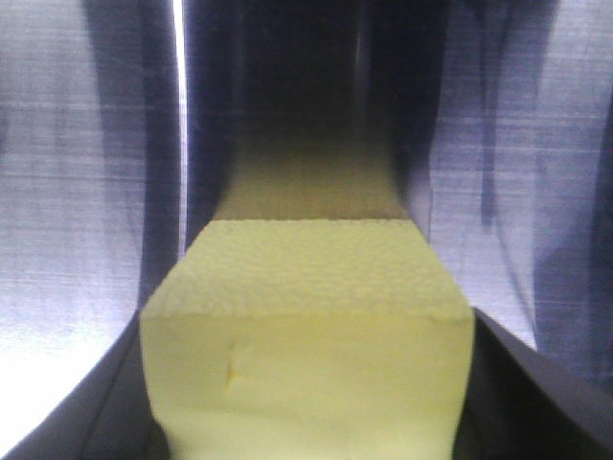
**Depth of the yellow foam block at (306, 279) from the viewer in inches? Use a full sentence.**
The camera is separated from the yellow foam block at (306, 279) by 3.5in.

**How far off is the spot at (201, 21) from whoever took this picture in inches? Tell me briefly.**
The camera is separated from the spot at (201, 21) by 4.9in.

**Of the two, the spot at (523, 338) and the spot at (547, 58), which one is farther back? Use a full sentence.**
Comparing the spot at (523, 338) with the spot at (547, 58), the object at greater depth is the spot at (523, 338).

**As seen in the photo, which lies farther from the camera: the spot at (373, 356) or the spot at (203, 133)? Use a full sentence.**
When the spot at (373, 356) and the spot at (203, 133) are compared by camera distance, the farther is the spot at (203, 133).

**Is the spot at (425, 153) in front of the spot at (221, 380), as seen from the camera? Return a boolean.**
false

**Calculate the distance from the yellow foam block at (306, 279) to the spot at (203, 133). In inches, please. Use a full sentence.**
The vector from the yellow foam block at (306, 279) to the spot at (203, 133) has a length of 2.5in.

